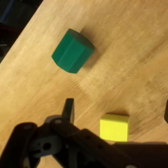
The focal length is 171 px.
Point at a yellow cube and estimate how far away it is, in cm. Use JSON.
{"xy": [114, 128], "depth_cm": 20.8}
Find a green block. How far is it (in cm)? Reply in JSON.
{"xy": [73, 51], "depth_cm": 18.3}
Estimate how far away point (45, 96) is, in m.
0.263
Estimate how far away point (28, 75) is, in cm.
26.2
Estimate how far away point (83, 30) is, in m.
0.217
